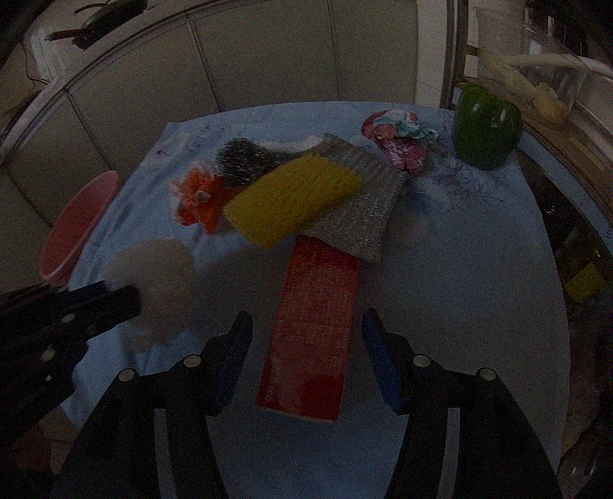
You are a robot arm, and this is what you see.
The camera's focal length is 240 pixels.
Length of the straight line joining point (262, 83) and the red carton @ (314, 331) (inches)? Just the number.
28.4
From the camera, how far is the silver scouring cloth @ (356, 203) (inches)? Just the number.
5.8
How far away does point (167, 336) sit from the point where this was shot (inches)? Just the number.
4.4
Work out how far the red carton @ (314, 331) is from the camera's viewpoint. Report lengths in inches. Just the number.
4.5
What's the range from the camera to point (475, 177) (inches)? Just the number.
7.4
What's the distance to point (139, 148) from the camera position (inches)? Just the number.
21.8
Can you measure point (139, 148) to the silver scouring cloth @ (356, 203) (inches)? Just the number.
28.7
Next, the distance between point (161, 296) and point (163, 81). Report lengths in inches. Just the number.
26.2
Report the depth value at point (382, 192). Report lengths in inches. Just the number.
6.2
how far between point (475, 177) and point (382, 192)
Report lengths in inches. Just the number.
4.9
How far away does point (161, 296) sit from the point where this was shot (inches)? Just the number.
4.3
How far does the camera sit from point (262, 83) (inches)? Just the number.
23.0
